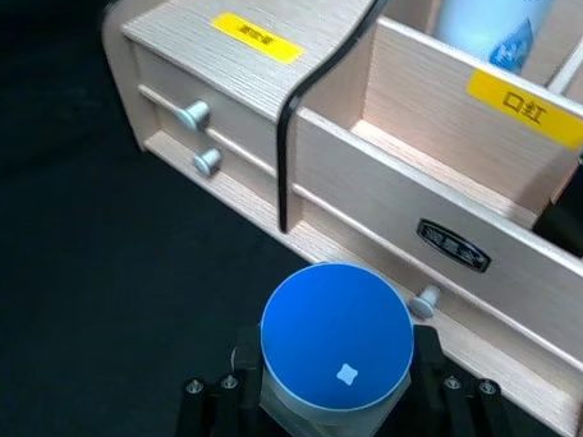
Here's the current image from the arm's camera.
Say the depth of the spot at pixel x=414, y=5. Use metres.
0.237 metres
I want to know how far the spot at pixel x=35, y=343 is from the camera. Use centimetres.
24.0 centimetres
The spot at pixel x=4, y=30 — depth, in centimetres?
37.9 centimetres
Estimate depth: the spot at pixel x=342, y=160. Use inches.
8.0 inches
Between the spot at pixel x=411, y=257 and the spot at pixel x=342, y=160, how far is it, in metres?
0.052 metres
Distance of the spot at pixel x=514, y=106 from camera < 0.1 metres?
No
